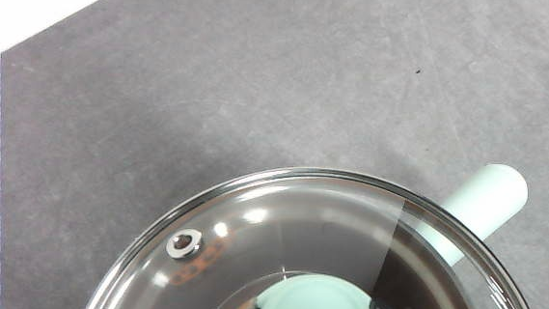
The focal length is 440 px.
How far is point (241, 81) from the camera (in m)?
0.415
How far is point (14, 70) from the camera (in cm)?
40.8
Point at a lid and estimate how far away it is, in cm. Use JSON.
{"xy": [301, 243], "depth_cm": 18.4}
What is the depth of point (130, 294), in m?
0.162
